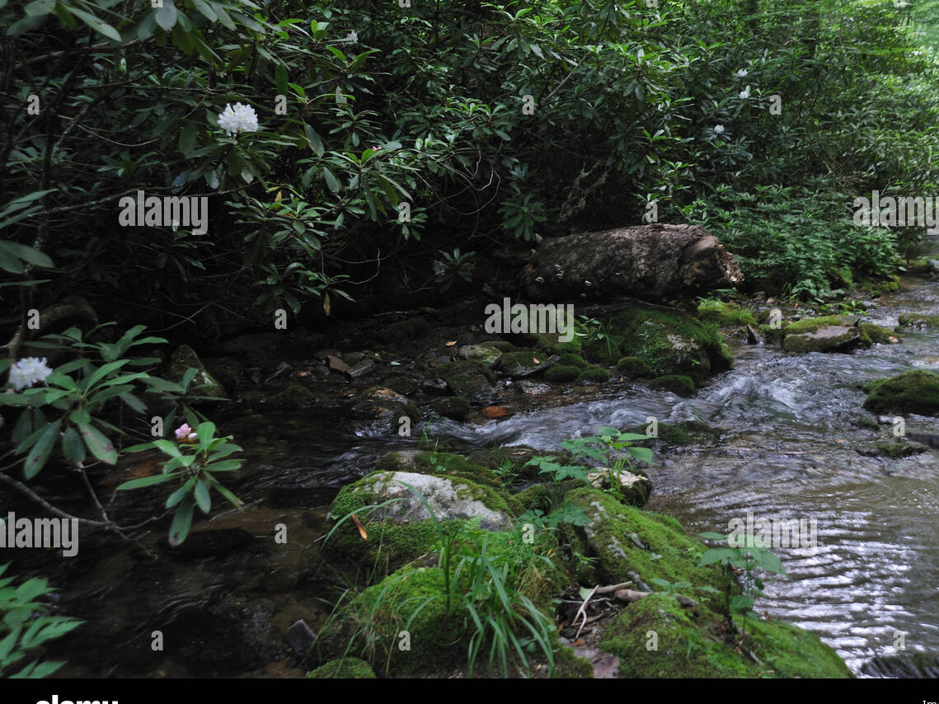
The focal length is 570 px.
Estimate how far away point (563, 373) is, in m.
6.109
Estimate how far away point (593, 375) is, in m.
6.078
